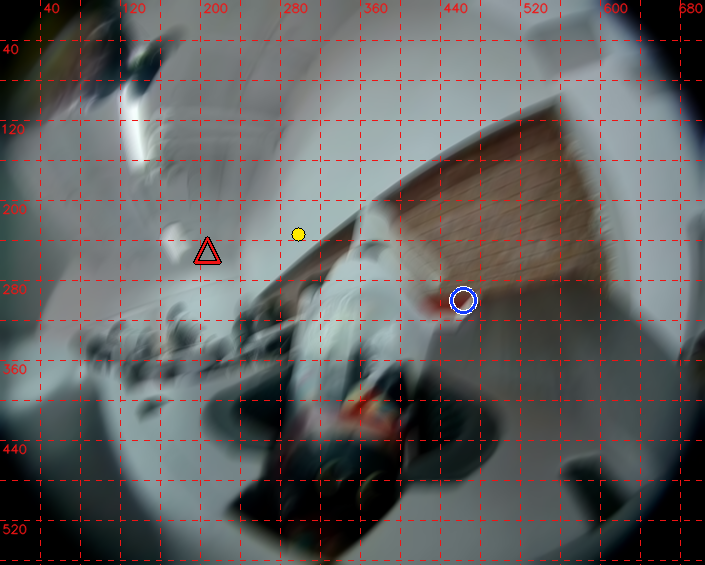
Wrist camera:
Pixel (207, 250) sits 3.8 m from the camera.
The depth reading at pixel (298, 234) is 1.7 m.
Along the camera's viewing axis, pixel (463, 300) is 0.6 m out.
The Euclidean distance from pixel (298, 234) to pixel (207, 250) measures 4.1 m.
